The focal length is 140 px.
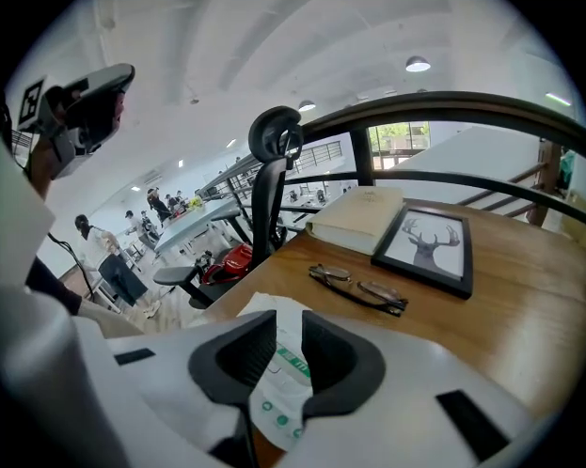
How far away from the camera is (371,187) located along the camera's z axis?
0.357 m

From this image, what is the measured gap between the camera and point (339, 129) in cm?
40.9

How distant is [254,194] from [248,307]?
0.237 m

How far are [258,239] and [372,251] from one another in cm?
27.9

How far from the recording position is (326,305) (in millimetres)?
176

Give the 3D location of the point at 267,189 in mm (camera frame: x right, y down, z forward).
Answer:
(-59, -105, 324)

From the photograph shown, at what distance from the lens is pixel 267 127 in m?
0.327

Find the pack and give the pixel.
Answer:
(290, 369)

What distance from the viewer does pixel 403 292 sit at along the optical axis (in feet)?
0.492

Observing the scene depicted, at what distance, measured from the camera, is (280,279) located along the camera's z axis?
9.44 inches

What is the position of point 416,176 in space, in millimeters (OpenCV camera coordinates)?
(381, -181, 344)

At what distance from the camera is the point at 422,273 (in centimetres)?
14.9

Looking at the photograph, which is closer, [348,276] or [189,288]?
[348,276]

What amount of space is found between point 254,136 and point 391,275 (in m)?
0.415

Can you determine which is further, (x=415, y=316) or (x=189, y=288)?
(x=189, y=288)

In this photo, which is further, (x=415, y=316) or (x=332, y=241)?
(x=332, y=241)

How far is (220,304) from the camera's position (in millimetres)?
227

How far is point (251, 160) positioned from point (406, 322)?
103.2cm
